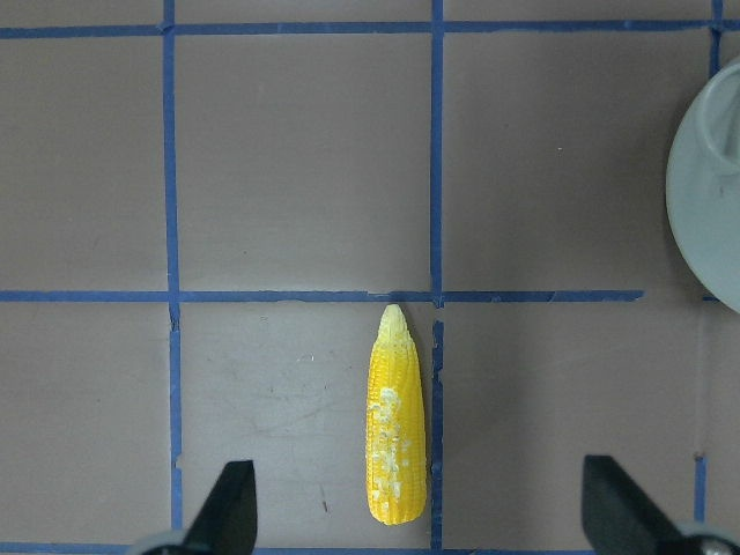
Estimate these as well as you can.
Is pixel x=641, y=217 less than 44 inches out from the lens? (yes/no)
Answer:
yes
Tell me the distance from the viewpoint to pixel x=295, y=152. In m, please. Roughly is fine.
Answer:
0.48 metres
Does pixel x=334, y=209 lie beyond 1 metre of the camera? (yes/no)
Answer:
no
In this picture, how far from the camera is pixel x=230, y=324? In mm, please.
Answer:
488 millimetres
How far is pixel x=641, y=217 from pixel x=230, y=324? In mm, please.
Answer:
380 millimetres
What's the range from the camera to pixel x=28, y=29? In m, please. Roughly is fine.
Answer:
0.48 metres
